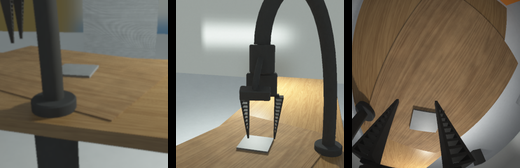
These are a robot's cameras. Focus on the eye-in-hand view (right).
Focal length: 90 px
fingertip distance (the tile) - 171 mm
